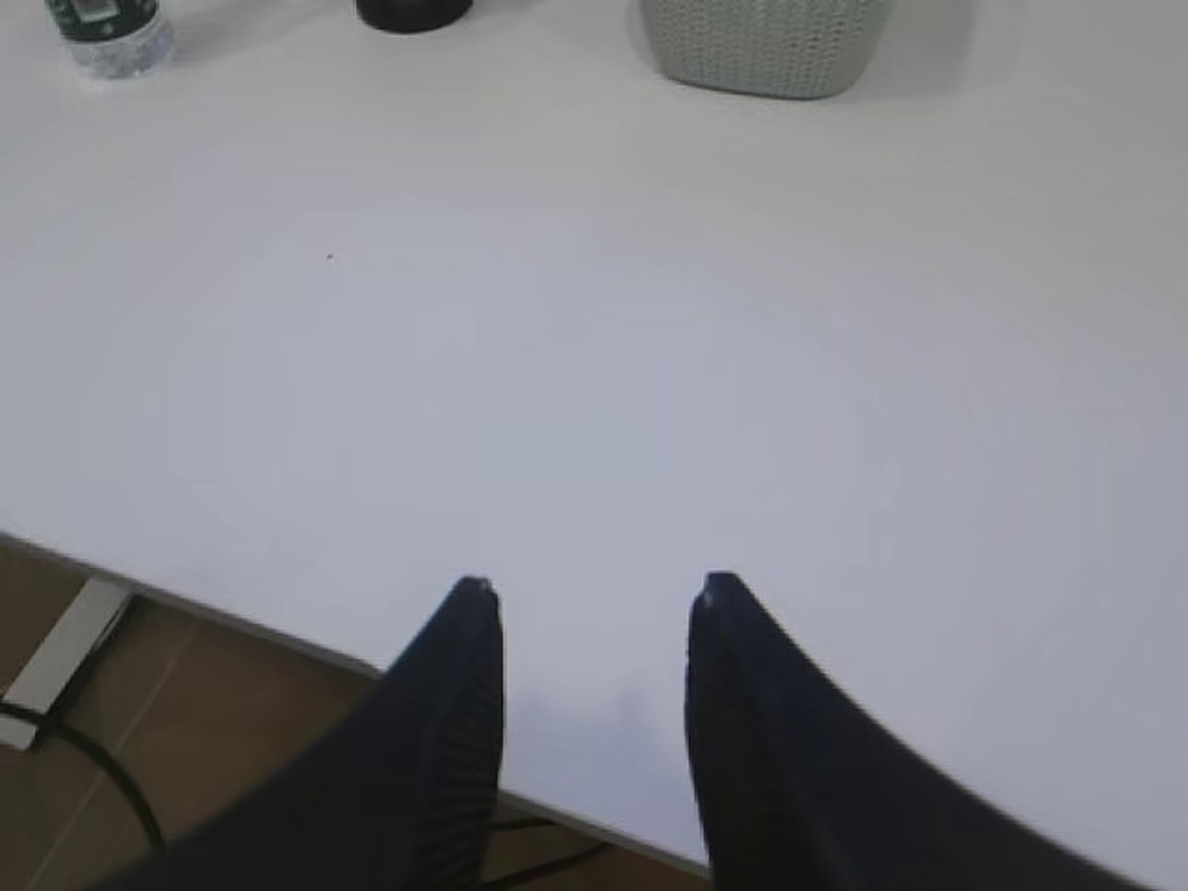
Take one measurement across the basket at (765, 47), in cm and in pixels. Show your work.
True size ≈ 12.3 cm
Opposite edges: (654, 49), (873, 49)
Size in the image = 873 - 654 = 219 px
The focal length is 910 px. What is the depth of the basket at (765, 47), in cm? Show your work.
Depth = focal length × true size / size in the image = 910 × 12.3 / 219 = 51.1 cm
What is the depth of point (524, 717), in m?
0.328
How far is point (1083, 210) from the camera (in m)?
0.470
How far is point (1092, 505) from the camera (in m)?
0.367
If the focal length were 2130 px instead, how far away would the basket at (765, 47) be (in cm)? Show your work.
Depth = focal length × true size / size in the image = 2130 × 12.3 / 219 = 119.6 cm
